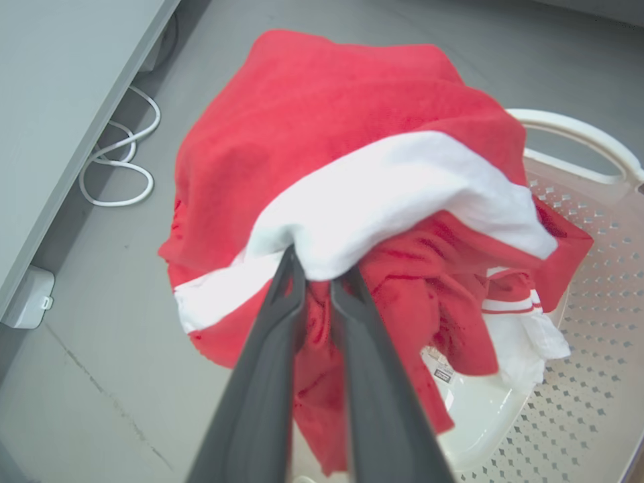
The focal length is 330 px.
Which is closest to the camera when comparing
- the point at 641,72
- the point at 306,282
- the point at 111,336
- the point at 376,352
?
the point at 376,352

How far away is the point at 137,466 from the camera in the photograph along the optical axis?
42.4cm

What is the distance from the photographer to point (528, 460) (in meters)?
0.26

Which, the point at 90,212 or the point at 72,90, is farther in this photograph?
the point at 90,212

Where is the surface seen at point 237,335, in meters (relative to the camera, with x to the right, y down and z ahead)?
(-0.029, 0.032, 0.113)

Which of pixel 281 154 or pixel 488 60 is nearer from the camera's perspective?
pixel 281 154

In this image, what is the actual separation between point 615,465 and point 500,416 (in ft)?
0.43

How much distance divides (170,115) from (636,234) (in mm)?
590

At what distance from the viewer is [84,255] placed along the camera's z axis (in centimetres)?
51.7

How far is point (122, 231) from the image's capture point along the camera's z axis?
1.654 feet

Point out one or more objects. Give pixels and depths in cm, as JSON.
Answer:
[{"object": "clothing", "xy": [327, 121], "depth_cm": 9.6}]

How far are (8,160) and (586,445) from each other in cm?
64.0

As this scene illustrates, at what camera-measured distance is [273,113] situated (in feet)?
0.33

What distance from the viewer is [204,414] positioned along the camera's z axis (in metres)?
0.41

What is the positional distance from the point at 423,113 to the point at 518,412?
32.3 cm

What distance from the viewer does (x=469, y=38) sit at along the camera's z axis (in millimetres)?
406

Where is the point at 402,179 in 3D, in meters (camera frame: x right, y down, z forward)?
(0.022, -0.017, 0.088)

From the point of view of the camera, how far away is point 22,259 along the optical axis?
45.6cm
